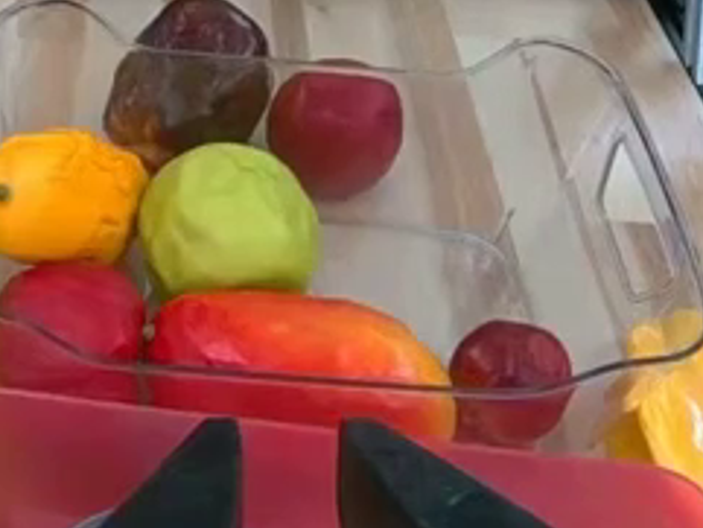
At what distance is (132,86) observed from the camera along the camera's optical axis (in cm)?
43.6

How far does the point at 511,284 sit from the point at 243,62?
162mm

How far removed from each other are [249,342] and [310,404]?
34mm

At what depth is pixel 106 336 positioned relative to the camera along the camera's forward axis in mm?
322

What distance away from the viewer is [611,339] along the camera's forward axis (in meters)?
0.408

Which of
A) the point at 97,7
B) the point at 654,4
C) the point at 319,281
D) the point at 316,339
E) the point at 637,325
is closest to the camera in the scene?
the point at 316,339

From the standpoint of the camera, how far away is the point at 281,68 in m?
0.445

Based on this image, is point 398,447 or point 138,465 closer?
point 398,447

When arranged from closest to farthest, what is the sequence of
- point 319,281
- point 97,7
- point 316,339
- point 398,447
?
point 398,447 → point 316,339 → point 319,281 → point 97,7

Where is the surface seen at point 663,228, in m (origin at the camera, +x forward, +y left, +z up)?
(0.364, -0.111, 0.012)

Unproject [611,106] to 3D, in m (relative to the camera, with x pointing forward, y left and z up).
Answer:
(0.420, -0.107, 0.066)

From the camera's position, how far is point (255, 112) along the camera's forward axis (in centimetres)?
44.9

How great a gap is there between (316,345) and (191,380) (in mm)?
51

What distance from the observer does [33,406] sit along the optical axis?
291 millimetres

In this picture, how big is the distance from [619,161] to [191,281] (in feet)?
0.643

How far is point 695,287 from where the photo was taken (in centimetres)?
34.5

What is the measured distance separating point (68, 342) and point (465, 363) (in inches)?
6.12

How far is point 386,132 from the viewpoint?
1.509 ft

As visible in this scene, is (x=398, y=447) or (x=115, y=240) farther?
(x=115, y=240)

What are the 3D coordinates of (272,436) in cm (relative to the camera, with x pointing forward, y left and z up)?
(30.6, 2.6, -5.6)

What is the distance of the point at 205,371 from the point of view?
309 millimetres

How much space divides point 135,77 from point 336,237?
0.398 ft

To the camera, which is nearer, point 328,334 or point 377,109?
point 328,334
